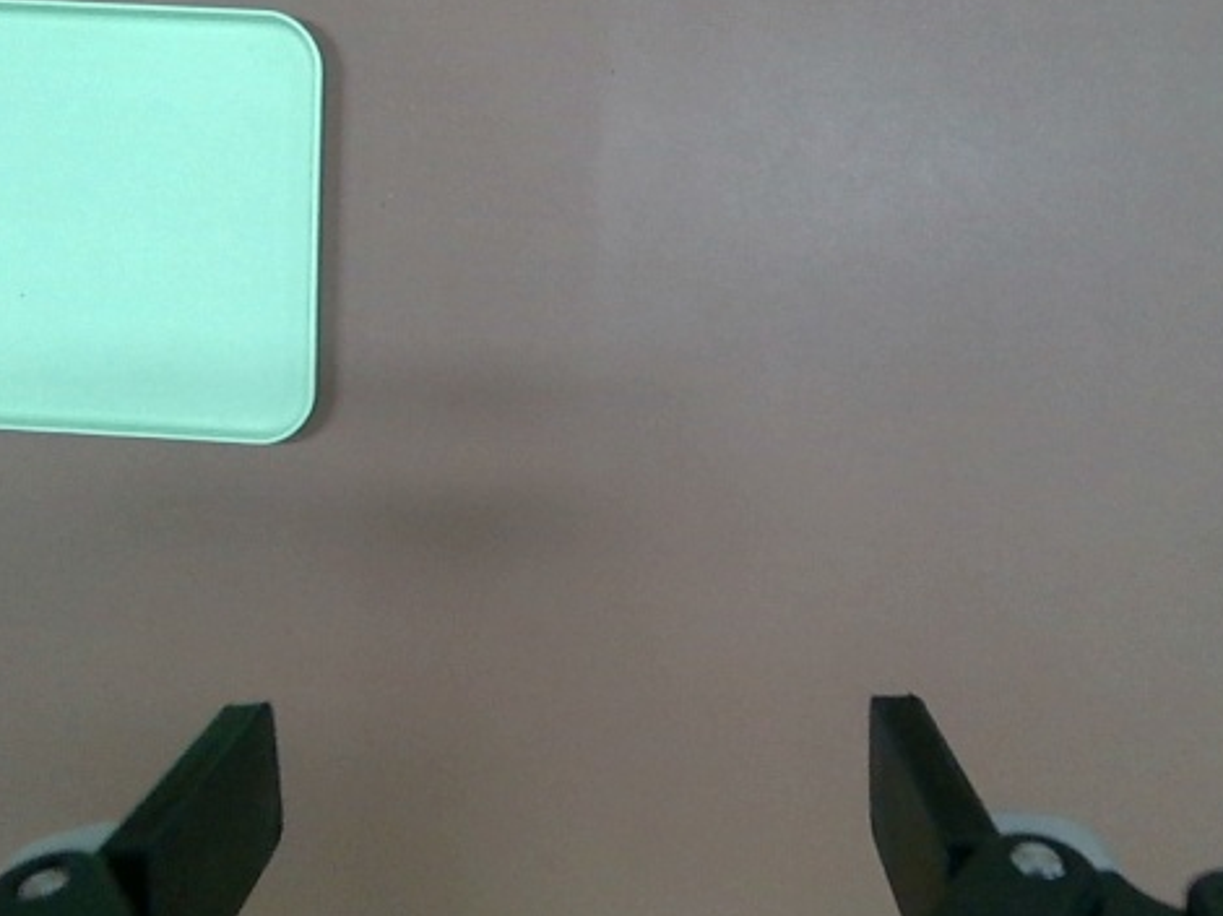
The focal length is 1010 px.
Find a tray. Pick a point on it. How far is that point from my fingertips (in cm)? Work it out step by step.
Where the fingertips would meet: pixel (575, 714), depth ≈ 16.4 cm
Tray: pixel (58, 193), depth ≈ 62.6 cm
Forward = object depth − fingertip depth = 62.6 − 16.4 = 46.2 cm
Right of the fingertips ≈ -35.4 cm
Down from the fingertips ≈ -15.6 cm
Total distance = √(forward² + right² + down²) = √(46.2² + (-35.4)² + (-15.6)²) = 60.3 cm
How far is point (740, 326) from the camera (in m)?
0.628
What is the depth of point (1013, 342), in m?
0.625
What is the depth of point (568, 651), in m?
0.654
